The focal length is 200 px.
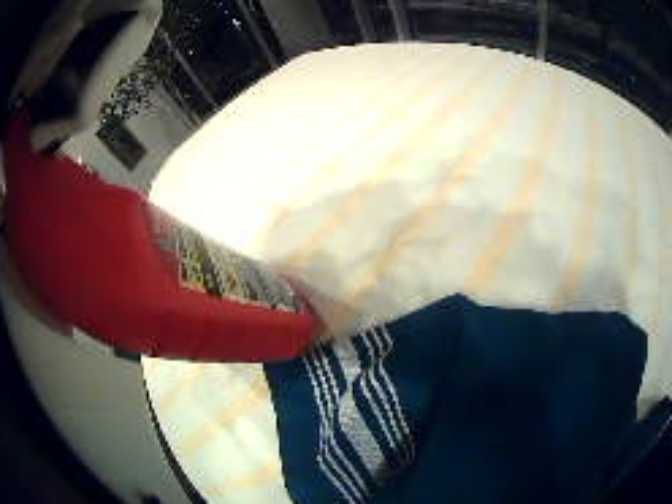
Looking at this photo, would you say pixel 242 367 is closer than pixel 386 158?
Yes

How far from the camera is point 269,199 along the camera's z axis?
264mm

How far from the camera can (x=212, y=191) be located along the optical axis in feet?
1.177

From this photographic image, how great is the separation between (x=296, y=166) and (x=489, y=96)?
0.306m

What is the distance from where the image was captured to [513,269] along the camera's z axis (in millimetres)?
115

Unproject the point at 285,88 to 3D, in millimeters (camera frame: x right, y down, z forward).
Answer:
(-170, -485, 493)

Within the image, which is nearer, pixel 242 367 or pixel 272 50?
pixel 242 367

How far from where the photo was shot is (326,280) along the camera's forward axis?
0.179m

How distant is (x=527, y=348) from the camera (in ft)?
0.266

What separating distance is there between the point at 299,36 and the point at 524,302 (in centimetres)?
280.0

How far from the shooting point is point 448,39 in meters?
1.106

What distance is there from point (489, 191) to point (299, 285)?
193mm

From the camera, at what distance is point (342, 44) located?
1.874 metres

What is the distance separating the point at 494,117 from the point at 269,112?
489 millimetres

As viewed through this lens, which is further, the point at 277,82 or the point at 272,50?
the point at 272,50

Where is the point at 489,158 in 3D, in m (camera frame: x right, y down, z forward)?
(0.154, -0.090, 0.156)

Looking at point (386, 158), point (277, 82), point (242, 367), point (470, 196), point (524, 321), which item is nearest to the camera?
point (524, 321)

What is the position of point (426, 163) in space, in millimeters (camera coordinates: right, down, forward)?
(94, -90, 185)

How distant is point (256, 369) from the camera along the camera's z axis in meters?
0.174

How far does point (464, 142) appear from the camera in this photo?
0.175m

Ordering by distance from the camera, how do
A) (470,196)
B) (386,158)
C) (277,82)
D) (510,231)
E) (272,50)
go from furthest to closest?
(272,50)
(277,82)
(386,158)
(470,196)
(510,231)

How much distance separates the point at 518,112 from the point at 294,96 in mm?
494

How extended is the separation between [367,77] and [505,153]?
1.146 ft
